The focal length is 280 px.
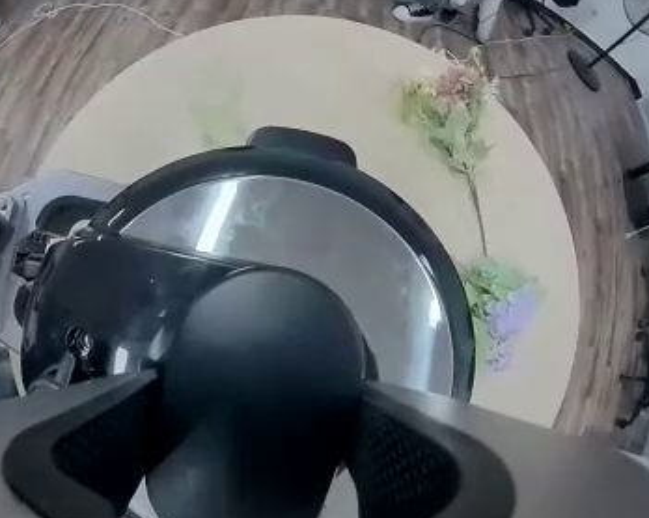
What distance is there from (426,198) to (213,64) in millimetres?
404

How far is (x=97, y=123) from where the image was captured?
328mm

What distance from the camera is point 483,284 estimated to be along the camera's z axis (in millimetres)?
380

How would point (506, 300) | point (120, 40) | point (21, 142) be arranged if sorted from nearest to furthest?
point (506, 300) → point (21, 142) → point (120, 40)

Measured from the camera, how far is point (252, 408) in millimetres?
84

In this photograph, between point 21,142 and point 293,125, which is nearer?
point 293,125

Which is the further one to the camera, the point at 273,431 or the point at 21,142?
the point at 21,142

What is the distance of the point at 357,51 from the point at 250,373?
54.8 cm

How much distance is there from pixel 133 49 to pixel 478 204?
179.0 centimetres

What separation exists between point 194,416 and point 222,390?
0.56 inches

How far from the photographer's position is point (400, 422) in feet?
0.29

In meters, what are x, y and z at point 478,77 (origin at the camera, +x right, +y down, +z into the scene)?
(0.241, -0.259, 0.366)

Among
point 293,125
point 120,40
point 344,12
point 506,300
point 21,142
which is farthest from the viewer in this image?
point 344,12

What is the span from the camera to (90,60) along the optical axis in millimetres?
1024

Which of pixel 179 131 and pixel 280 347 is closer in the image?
pixel 280 347

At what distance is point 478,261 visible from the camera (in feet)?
1.38

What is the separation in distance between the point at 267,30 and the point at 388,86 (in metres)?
0.24

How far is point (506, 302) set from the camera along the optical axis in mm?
335

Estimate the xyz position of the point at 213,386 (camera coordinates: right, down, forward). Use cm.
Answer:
(-3.4, 4.2, 8.1)

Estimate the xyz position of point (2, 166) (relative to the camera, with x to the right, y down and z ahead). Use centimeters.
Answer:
(-172.4, -51.1, 85.5)

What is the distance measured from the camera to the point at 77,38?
3.321 feet

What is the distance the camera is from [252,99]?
1.274 ft

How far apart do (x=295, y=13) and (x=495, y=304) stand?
179.1 cm
